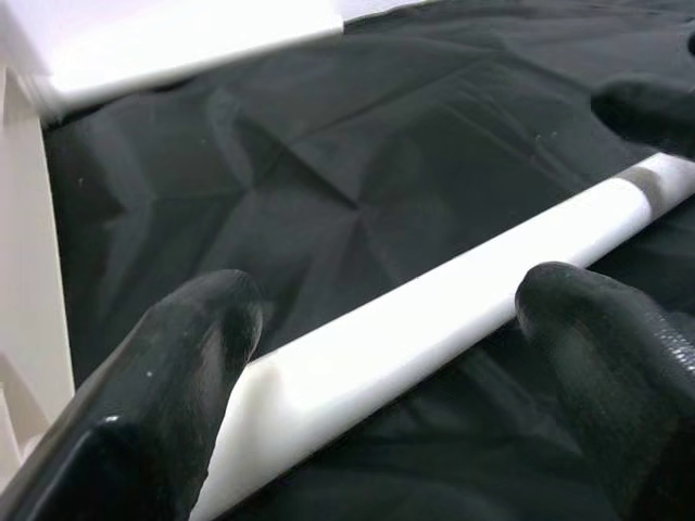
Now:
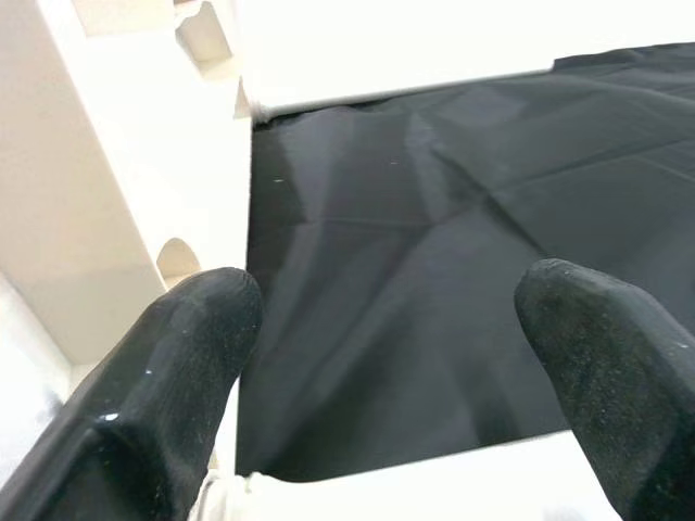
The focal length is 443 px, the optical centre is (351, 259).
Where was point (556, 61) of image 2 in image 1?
[345, 23]
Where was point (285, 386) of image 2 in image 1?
hidden
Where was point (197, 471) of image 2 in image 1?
on the gripper
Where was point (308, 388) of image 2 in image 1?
hidden
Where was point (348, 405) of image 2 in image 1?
hidden
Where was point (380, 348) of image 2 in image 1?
hidden
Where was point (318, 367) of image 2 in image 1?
hidden
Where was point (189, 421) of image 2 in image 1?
on the gripper
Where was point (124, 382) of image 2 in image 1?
on the gripper
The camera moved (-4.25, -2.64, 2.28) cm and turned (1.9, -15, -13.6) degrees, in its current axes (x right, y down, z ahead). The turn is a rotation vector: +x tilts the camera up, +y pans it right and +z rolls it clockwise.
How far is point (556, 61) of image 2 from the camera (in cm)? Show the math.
Match in image 1: (345, 23)
Lens distortion: small
Without the rotation = (345, 23) rotated by (-1.9, 15, 13.6) degrees = (518, 50)
Disparity in x = 518 − 556 = -38 px
Pixels from centre = 518 − 351 = 167 px
Depth = (focal length × move right − pixels from centre × move ahead) ÷ disparity = (443 × (-4.25) − 167 × 2.28) ÷ (-38) = (-1882.75 − 380.76) ÷ (-38) = -2263.51 ÷ (-38) = 59.6 cm
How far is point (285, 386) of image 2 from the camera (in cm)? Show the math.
Match in image 1: hidden, so can't triangulate
Estimated depth ≈ 24.1 cm
